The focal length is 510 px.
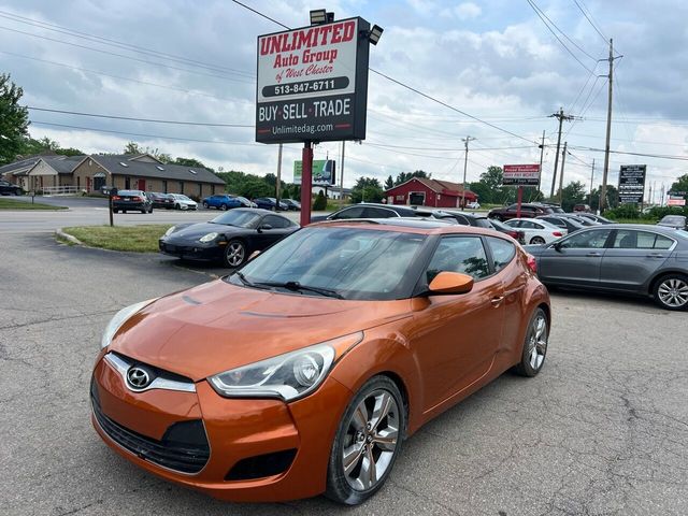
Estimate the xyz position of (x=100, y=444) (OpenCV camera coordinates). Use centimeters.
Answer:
(-154, 118, 320)

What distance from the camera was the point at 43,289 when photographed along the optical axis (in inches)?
299

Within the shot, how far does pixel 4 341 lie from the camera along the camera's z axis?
5125 millimetres

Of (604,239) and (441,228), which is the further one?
(604,239)

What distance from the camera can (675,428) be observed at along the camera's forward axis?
3.91 metres

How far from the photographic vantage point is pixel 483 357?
391 centimetres

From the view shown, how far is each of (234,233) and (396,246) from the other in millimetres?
7677

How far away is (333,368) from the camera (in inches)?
98.5

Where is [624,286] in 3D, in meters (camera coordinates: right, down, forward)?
(5.08, 0.52, 9.18)

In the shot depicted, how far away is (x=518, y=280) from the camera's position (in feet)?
15.2

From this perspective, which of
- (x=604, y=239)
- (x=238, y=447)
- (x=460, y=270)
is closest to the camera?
(x=238, y=447)

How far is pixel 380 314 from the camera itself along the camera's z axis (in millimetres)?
2945

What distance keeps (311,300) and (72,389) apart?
232 cm

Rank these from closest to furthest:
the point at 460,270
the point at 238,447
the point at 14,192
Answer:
the point at 238,447 < the point at 460,270 < the point at 14,192

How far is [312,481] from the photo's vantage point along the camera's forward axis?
2457 millimetres

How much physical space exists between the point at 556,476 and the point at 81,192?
7553 cm

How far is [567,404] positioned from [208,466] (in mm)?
3225

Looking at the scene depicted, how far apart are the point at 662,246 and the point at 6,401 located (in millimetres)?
9746

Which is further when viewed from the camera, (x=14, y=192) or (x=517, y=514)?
(x=14, y=192)

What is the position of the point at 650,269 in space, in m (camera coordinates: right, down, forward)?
(5.40, 0.20, 8.91)

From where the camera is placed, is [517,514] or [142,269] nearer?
[517,514]

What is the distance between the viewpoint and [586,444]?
11.7 ft

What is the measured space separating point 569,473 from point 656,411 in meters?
1.60
